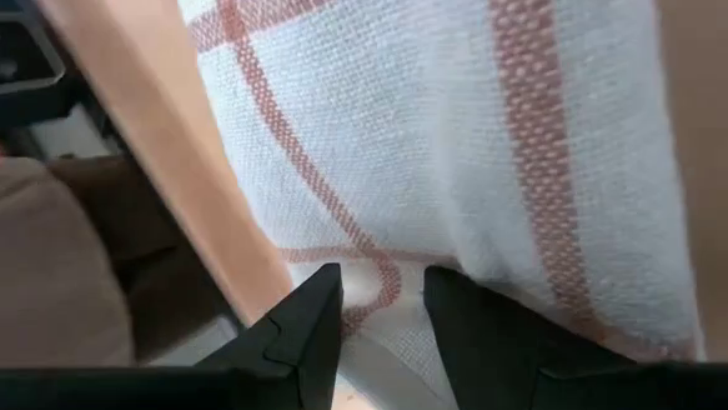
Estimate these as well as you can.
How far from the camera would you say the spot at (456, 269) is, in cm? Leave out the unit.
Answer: 10
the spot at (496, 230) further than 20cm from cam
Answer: nope
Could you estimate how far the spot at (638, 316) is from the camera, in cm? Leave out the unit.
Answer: 7
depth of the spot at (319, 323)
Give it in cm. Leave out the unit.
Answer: 7
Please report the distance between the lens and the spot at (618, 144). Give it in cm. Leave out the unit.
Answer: 6
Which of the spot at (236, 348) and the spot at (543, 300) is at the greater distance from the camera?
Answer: spot at (543, 300)
